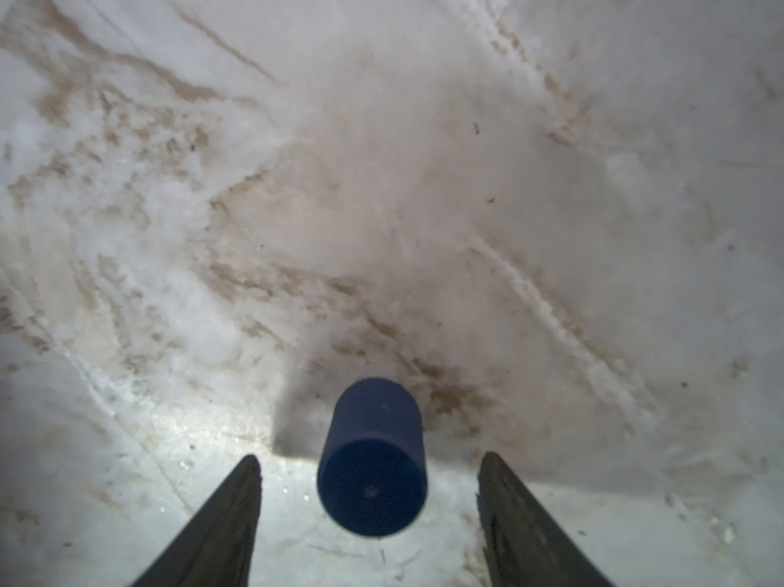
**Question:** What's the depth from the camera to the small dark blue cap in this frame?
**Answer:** 7.7 centimetres

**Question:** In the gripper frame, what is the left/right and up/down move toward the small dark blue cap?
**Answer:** 0.2 centimetres right; 1.8 centimetres up

